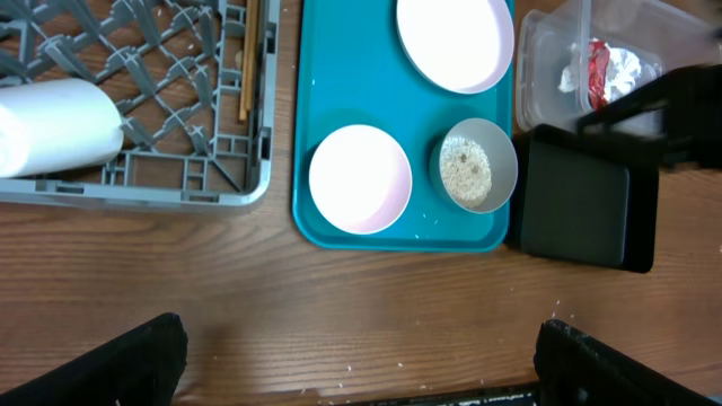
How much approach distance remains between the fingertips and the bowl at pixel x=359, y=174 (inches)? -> 13.1 in
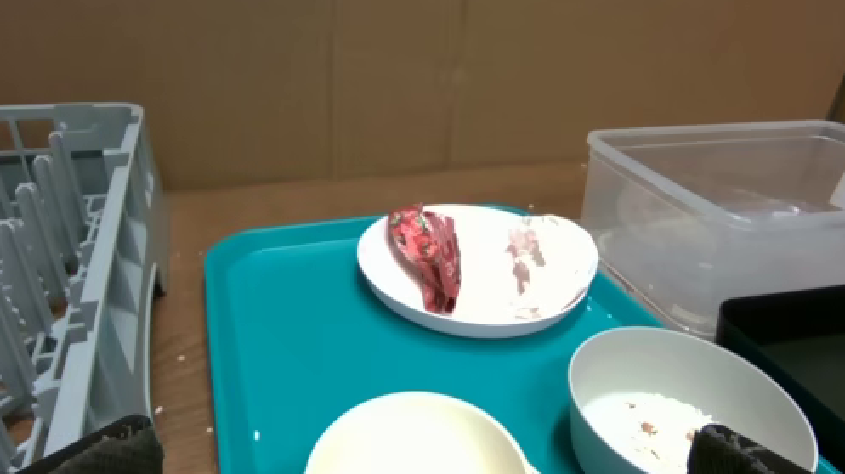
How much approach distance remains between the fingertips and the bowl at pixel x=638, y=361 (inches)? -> 8.0 in
